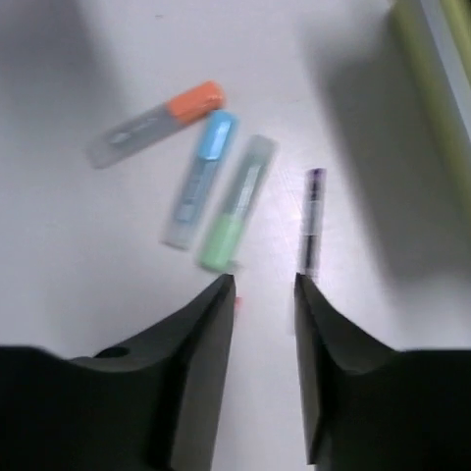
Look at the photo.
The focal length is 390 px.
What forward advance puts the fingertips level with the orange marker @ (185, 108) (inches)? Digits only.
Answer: 7.8
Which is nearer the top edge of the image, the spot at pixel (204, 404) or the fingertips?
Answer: the fingertips
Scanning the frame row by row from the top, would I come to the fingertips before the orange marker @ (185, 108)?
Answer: no
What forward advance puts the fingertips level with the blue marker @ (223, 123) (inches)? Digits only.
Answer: 7.6
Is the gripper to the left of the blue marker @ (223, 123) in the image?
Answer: no
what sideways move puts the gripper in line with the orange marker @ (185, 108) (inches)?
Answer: left 2.8
